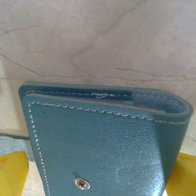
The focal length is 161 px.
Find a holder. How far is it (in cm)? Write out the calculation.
Pixel: (100, 143)
Edge pixels: (29, 138), (181, 145)
Span in pixels = sqrt((181 - 29)**2 + (145 - 138)**2) = 152 px
Actual span ~ 6.9 cm
Distance = focal length * actual span / span in pixels = 161 * 6.9 / 152 = 7.3 cm
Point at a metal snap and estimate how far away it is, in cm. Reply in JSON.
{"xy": [80, 184], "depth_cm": 9.0}
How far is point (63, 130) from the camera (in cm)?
7.2
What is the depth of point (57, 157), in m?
0.083
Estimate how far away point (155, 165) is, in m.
0.070
